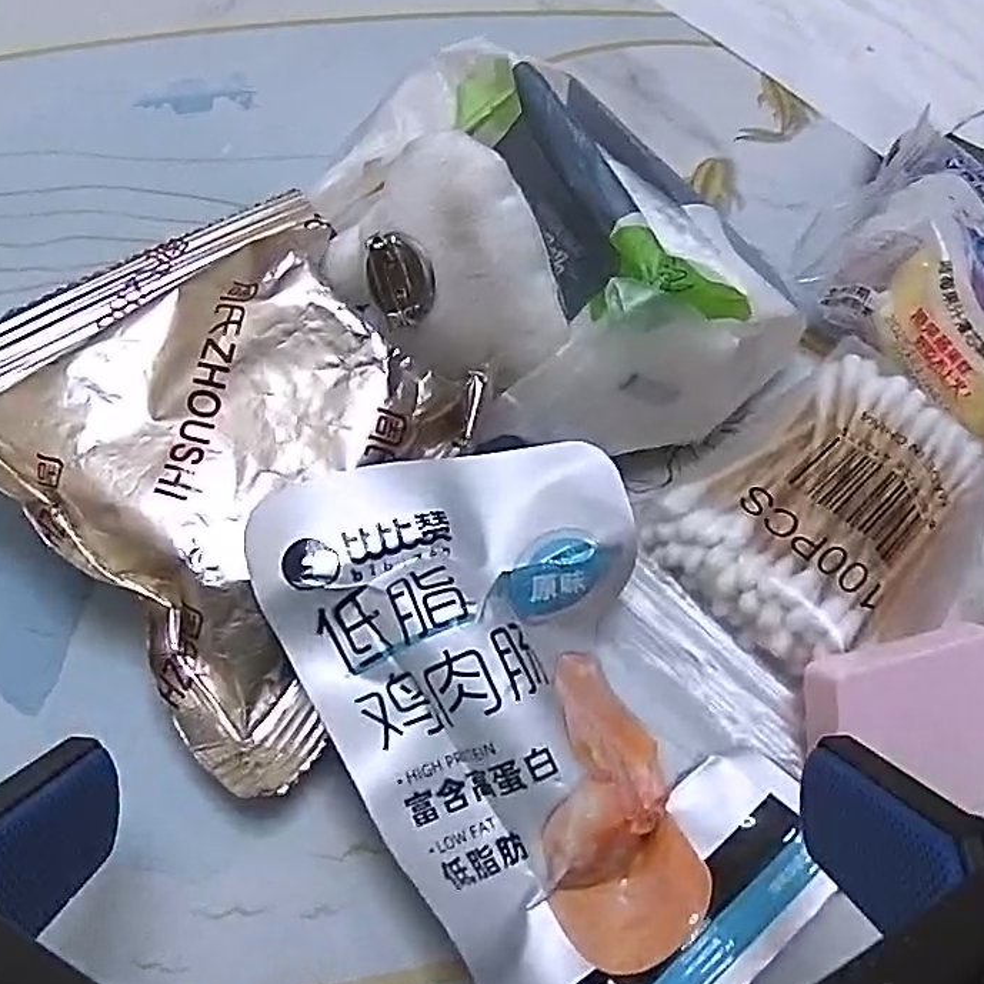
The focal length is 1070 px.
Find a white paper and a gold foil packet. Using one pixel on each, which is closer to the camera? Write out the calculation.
White paper: pixel (866, 33), depth: about 38.0 cm
Gold foil packet: pixel (199, 374), depth: about 18.9 cm
Compare the depths: 18.9 < 38.0
Answer: gold foil packet
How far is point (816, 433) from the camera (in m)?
0.222
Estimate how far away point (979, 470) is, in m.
0.224
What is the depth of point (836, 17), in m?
0.384
